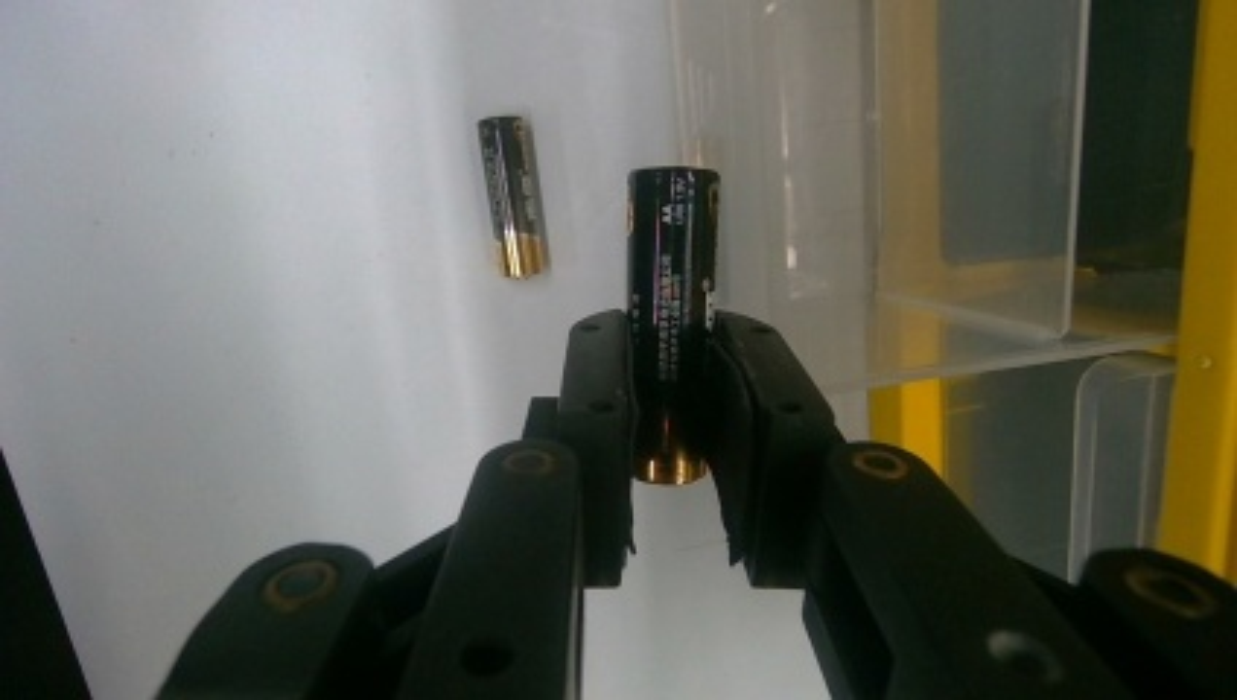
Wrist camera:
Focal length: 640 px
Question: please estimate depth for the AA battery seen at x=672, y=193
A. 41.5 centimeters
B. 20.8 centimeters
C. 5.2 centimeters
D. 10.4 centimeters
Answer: D. 10.4 centimeters

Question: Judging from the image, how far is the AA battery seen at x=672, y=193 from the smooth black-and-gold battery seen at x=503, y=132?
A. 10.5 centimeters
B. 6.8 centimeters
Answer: A. 10.5 centimeters

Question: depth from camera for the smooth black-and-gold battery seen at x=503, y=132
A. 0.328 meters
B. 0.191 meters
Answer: B. 0.191 meters

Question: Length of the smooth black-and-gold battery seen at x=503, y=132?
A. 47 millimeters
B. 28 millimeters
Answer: A. 47 millimeters

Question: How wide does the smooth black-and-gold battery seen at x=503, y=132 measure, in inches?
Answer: 0.6 inches

